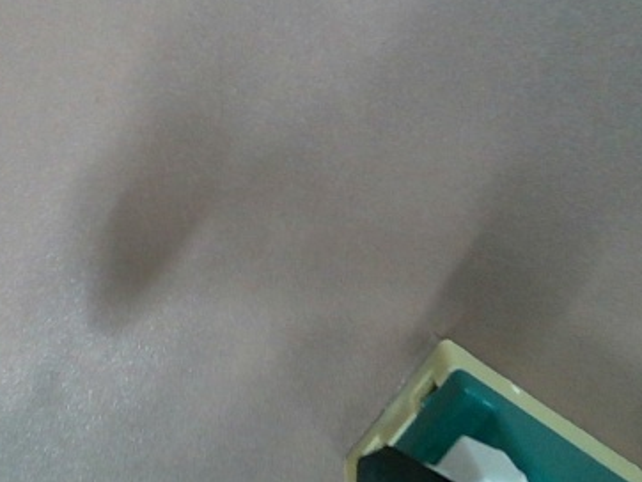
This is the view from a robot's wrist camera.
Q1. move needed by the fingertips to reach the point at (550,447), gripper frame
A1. Right: 7.8 cm, down: 0.1 cm, back: 2.1 cm

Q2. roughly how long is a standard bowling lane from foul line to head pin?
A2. 60 feet, about 18.3 m

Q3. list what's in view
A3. corner of a rimmed box-like object, white faceted piece, black piece, plain greyish surface

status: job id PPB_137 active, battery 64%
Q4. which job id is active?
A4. PPB_137

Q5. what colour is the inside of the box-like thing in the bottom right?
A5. teal green

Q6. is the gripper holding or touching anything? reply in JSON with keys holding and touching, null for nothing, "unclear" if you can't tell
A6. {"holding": "unclear", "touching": "unclear"}

